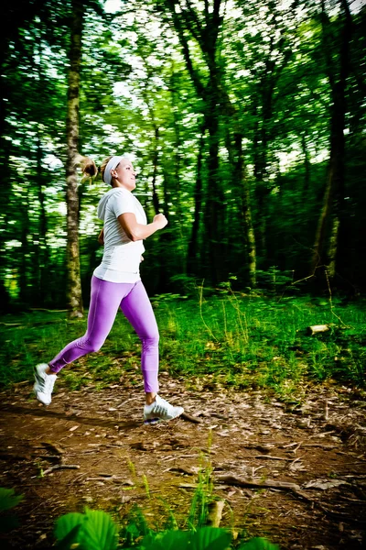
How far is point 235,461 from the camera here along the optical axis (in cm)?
245

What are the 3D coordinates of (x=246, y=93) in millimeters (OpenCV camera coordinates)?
(2276, -6468, 12273)

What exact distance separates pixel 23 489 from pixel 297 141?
12.6 metres

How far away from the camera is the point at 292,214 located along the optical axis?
12102 millimetres

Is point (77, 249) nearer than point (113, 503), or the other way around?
point (113, 503)

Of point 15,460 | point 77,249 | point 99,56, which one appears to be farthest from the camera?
point 99,56

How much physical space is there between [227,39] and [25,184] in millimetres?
9477

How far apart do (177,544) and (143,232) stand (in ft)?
7.77

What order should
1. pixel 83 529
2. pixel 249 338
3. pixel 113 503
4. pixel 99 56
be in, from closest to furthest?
pixel 83 529, pixel 113 503, pixel 249 338, pixel 99 56

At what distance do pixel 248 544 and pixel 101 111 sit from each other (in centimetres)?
1409

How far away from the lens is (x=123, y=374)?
4.71 meters

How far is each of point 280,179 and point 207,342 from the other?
370 inches

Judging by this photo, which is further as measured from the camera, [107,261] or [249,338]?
[249,338]

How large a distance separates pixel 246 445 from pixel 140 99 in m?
15.2

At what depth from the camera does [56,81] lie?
11.3 metres

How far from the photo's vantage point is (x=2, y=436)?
303 centimetres

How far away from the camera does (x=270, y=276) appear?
11195mm

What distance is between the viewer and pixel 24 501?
2062mm

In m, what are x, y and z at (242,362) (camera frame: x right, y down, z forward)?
(0.81, 1.18, 4.61)

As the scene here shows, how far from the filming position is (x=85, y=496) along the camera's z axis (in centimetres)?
206

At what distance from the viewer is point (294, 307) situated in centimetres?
707

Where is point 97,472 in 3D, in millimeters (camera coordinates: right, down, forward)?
(-587, 1352, 2352)

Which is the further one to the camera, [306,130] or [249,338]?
[306,130]
